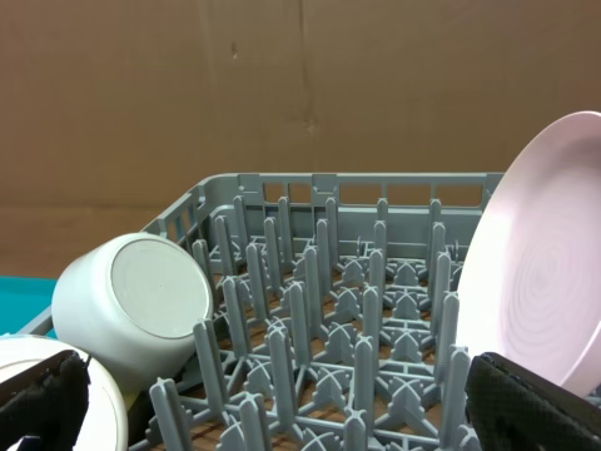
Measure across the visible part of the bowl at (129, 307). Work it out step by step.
Real size ≈ 10.3 cm
Edge pixels: (84, 256), (187, 360)
Size in the image = √((187 - 84)² + (360 - 256)²) = 146 px
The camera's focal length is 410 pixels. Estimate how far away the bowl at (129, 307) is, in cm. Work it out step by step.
Distance from the camera = focal length · real size / size in the image = 410 · 10.3 / 146 = 28.9 cm
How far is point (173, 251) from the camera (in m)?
0.321
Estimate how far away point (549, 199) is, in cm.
27.0
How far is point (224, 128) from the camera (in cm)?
63.3
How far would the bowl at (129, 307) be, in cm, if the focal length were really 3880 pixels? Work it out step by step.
Distance from the camera = focal length · real size / size in the image = 3880 · 10.3 / 146 = 273.7 cm
